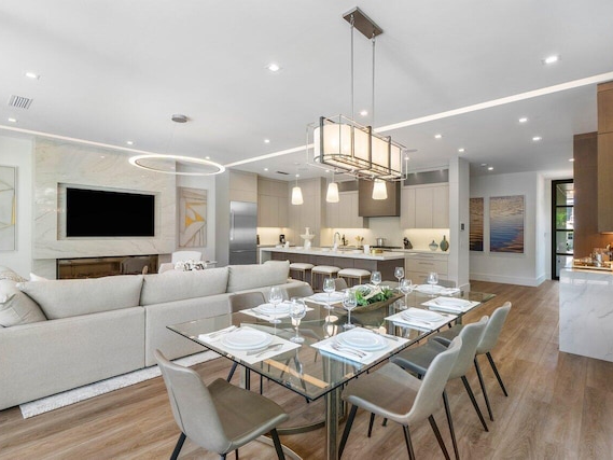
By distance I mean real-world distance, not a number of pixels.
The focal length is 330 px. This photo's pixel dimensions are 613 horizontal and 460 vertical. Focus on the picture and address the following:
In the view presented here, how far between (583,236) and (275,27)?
5.16 meters

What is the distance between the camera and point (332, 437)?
1.54 m

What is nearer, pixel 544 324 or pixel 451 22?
pixel 451 22

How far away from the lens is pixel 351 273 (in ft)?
17.4

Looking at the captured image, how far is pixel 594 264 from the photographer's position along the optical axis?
3885 mm

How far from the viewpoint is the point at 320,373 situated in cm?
147

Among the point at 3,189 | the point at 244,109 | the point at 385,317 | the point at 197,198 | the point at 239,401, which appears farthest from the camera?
the point at 197,198

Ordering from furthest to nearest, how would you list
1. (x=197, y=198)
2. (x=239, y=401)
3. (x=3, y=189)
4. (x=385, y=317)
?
(x=197, y=198) → (x=3, y=189) → (x=385, y=317) → (x=239, y=401)

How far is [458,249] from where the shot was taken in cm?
662

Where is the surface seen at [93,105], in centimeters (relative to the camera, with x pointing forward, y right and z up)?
(406, -273, 160)

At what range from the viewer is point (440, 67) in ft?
10.4

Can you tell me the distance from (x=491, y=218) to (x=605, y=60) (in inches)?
235

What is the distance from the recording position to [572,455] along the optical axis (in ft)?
6.59

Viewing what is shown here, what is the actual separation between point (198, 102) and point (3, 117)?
3.05 m

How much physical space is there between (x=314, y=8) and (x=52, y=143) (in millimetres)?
5566

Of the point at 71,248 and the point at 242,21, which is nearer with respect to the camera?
the point at 242,21

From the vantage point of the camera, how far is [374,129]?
5.09 m

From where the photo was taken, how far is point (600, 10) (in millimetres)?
2376

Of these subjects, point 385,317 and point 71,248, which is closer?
point 385,317

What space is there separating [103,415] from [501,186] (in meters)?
9.22

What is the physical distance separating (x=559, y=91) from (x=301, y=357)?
398cm

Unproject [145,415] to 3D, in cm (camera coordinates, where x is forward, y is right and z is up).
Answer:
(227, -114, -131)

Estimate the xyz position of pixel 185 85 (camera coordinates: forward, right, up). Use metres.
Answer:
(3.54, -1.33, 1.59)
